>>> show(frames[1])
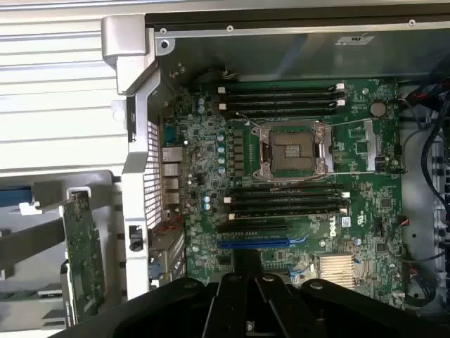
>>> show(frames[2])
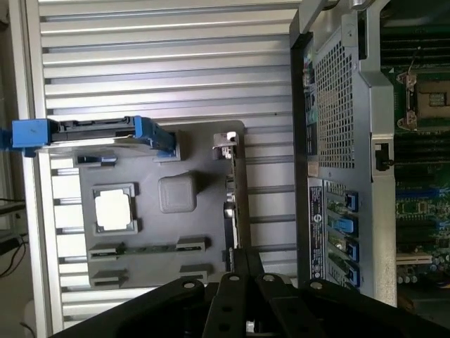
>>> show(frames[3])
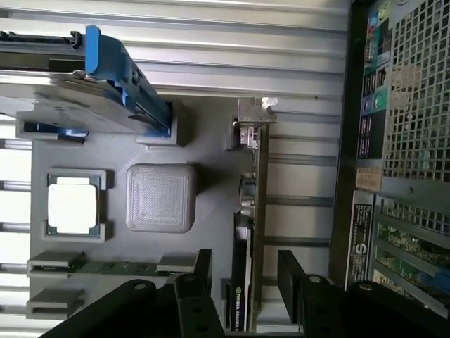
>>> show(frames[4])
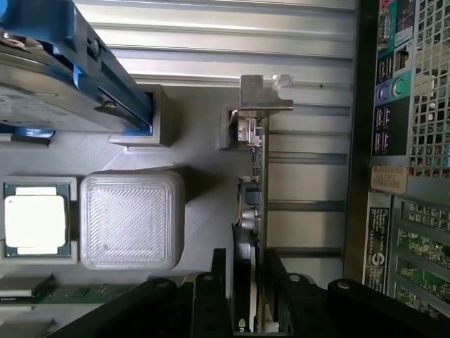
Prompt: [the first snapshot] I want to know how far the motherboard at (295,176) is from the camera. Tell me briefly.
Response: The depth of the motherboard at (295,176) is 35.4 cm.

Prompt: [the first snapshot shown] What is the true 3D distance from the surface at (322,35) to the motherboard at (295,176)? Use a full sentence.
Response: The distance separating the surface at (322,35) and the motherboard at (295,176) is roughly 17.1 cm.

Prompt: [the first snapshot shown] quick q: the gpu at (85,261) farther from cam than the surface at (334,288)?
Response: yes

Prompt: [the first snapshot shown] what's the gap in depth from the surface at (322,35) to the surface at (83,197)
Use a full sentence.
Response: Behind the surface at (322,35), at a greater camera distance, sits the surface at (83,197), by 9.4 cm.

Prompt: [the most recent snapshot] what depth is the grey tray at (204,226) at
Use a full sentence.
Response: The z-distance from the camera to the grey tray at (204,226) is 21.8 cm.

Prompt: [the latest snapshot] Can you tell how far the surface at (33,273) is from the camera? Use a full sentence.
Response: Along the camera's viewing axis, the surface at (33,273) is 21.0 cm out.

